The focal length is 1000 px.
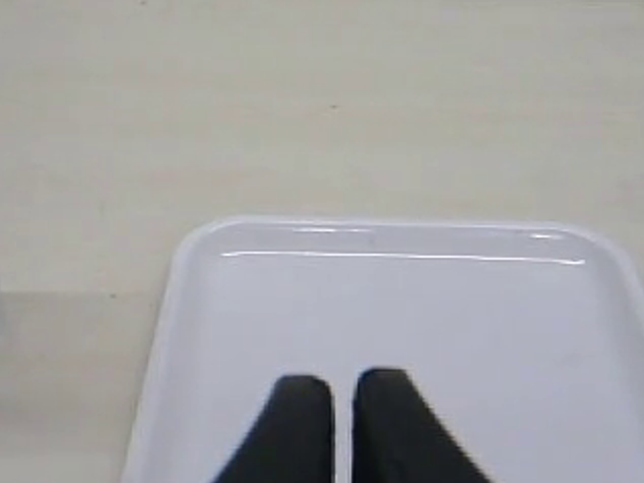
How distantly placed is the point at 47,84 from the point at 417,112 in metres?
0.213

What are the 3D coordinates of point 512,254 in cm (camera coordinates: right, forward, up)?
(8.5, 44.8, -0.6)

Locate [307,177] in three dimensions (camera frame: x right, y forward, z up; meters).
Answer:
(-0.007, 0.501, 0.032)

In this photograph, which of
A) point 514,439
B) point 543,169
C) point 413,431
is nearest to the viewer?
point 413,431

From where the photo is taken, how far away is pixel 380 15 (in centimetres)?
66.1

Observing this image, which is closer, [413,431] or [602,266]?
[413,431]

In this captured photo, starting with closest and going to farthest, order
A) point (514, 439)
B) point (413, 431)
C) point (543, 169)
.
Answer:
point (413, 431)
point (514, 439)
point (543, 169)

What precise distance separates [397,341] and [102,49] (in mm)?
308

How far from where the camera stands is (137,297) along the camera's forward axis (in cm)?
42.4

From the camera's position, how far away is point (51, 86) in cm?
57.1

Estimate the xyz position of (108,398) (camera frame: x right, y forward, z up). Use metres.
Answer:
(-0.080, 0.378, -0.059)

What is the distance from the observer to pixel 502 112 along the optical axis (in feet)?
1.833

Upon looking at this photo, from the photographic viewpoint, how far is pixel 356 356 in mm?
397

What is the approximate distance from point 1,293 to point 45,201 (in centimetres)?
9.5

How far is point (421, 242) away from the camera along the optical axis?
0.449 metres

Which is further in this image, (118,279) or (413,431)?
(118,279)

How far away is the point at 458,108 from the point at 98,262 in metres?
0.228

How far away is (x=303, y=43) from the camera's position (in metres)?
0.622

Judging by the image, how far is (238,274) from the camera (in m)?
0.436

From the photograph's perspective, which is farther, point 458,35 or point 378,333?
point 458,35

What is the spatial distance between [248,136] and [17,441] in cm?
22.5

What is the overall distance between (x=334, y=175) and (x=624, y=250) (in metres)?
0.146

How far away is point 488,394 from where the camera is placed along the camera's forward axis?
383 millimetres
